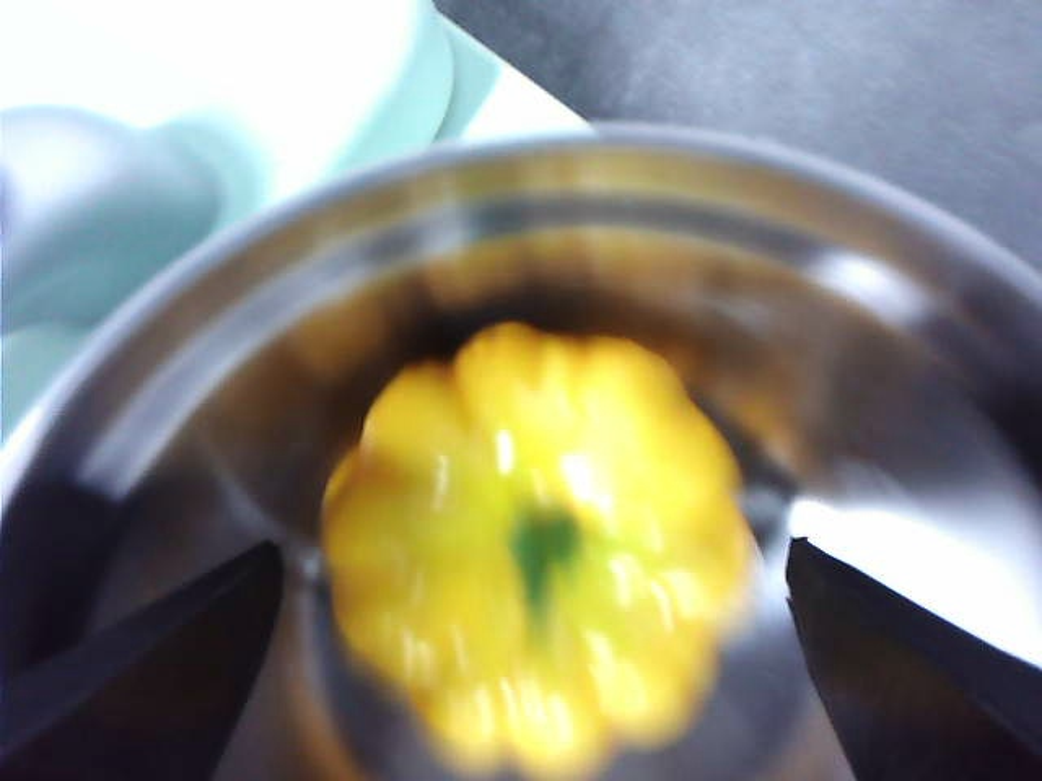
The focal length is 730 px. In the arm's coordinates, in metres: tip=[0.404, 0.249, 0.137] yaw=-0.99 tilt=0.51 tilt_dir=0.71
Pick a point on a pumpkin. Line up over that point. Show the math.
Pumpkin: at (538, 635)
Spot straight below the gripper: (539, 564)
Gap right in the image: about 0.000 m
Gap up in the image: about -0.011 m
Image right, in the arm's axes = (cos(yaw), sin(yaw)) = (cos(-0.99), sin(-0.99)) = (0.549, -0.836)
Image up, in the arm's axes = (-sin(yaw), cos(yaw)) = (0.836, 0.549)
Move = gap right * image right + gap up * image up = 0.000 * (0.549, -0.836) + (-0.011) * (0.836, 0.549) = (-0.009, -0.006) m
Target = tip + move = (0.404, 0.249) + (-0.009, -0.006) = (0.395, 0.243) m
Distance to move = sqrt((-0.009)^2 + (-0.006)^2) = 0.011 m
Lined up to begin with (within 0.02 m)? 0.011 < 0.02, so yes
